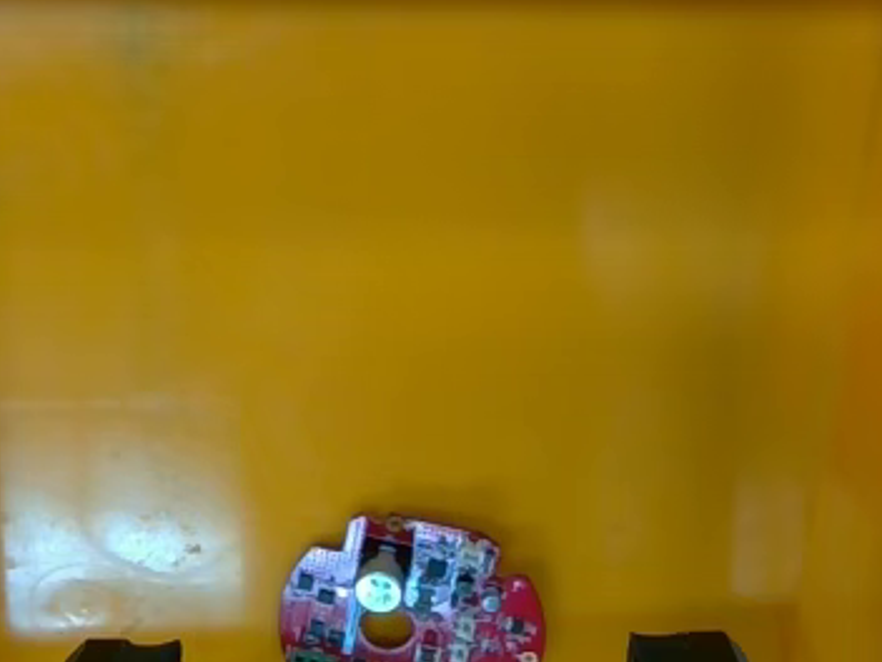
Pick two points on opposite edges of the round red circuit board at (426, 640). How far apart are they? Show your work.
Actual size ≈ 9.0 cm
Edges: (281, 640), (542, 640)
Size in the image = 542 - 281 = 261 px
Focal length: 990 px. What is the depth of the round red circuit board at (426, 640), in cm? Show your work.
Distance = focal length * actual size / size in the image = 990 * 9.0 / 261 = 34.1 cm
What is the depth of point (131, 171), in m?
0.289
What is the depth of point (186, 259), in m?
0.299
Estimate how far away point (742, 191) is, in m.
0.307
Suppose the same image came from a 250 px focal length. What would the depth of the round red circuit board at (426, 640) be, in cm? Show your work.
Distance = focal length * actual size / size in the image = 250 * 9.0 / 261 = 8.6 cm
